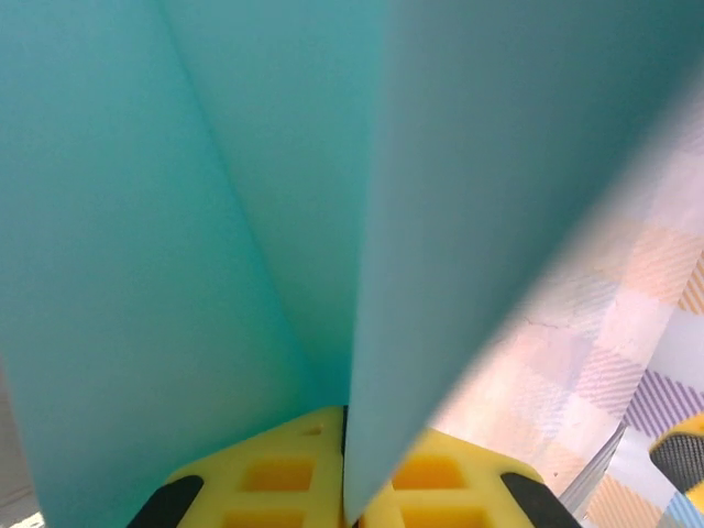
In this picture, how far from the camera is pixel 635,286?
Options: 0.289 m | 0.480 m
0.289 m

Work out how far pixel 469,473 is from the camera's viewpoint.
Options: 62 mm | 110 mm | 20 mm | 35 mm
62 mm

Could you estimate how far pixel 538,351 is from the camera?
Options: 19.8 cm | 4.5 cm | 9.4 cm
19.8 cm

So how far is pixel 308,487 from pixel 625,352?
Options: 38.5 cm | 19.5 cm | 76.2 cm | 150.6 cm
38.5 cm

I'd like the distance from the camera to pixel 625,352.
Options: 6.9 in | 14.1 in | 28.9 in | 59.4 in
14.1 in

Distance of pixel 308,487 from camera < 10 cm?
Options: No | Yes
Yes

